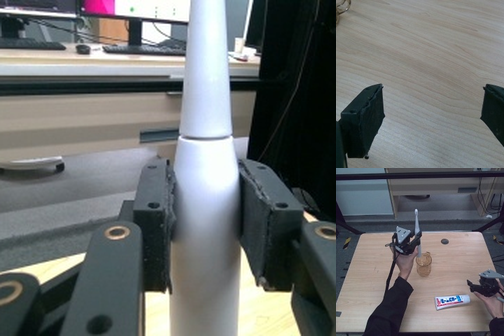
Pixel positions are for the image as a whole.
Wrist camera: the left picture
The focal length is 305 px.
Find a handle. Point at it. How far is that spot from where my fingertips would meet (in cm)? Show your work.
Where the fingertips would meet: pixel (198, 188), depth ≈ 11.4 cm
Handle: pixel (204, 231), depth ≈ 9.6 cm
Forward = object depth − fingertip depth = 9.6 − 11.4 = -1.8 cm
Right of the fingertips ≈ 0.1 cm
Down from the fingertips ≈ 1.3 cm
Distance = √(forward² + right² + down²) = √((-1.8)² + 0.1² + 1.3²) = 2.2 cm
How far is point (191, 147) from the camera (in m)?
0.10
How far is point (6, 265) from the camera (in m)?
1.12
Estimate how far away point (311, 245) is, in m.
0.07
